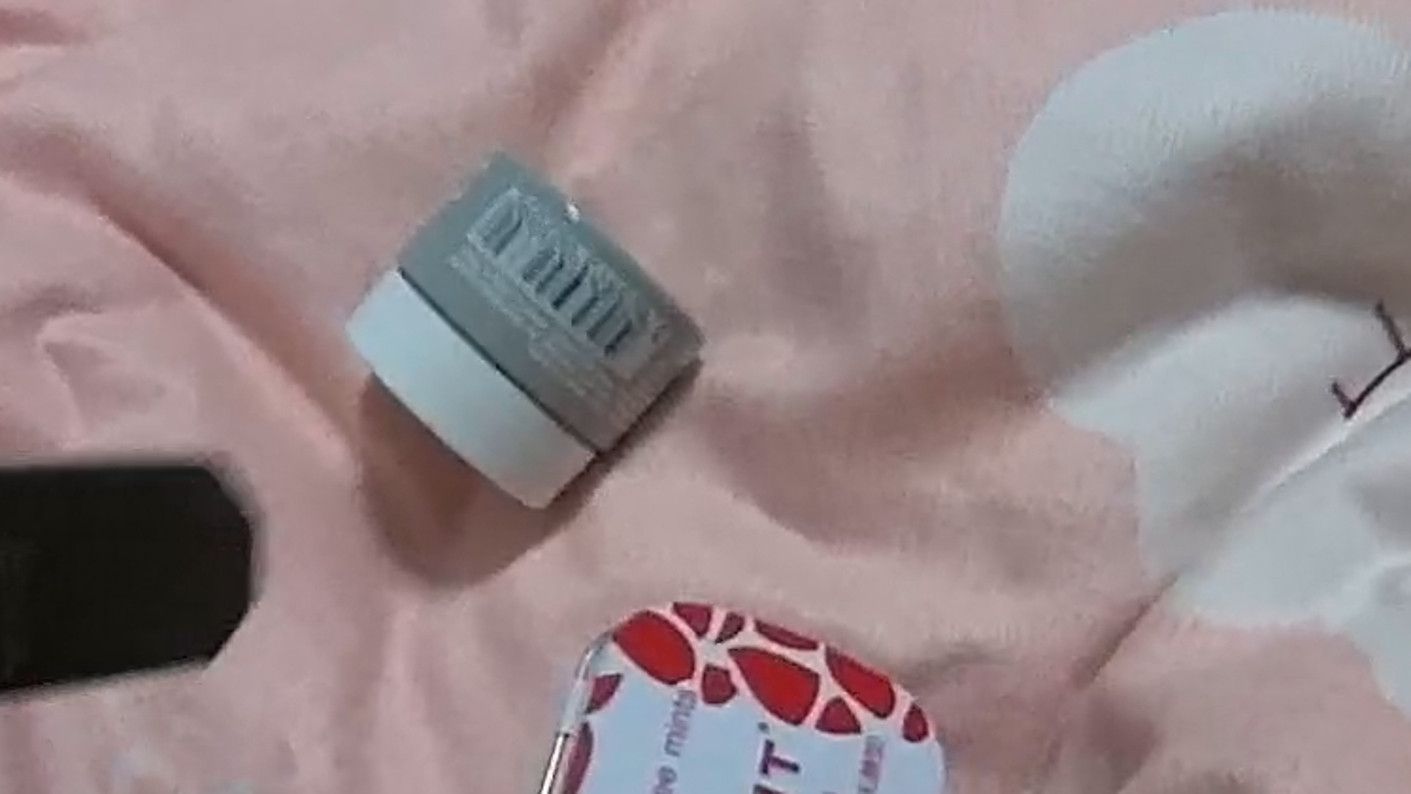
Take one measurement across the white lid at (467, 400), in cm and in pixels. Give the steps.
Actual span ≈ 3.7 cm
Edge pixels: (362, 304), (564, 489)
Apparent span = √((564 − 362)² + (489 − 304)²) = 274 px
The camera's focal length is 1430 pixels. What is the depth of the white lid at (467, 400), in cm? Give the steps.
Distance = focal length × actual span / apparent span = 1430 × 3.7 / 274 = 19.3 cm
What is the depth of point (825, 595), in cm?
18.9
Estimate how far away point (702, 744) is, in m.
0.144
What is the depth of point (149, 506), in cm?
9.8
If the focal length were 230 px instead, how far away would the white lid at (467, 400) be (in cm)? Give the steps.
Distance = focal length × actual span / apparent span = 230 × 3.7 / 274 = 3.1 cm
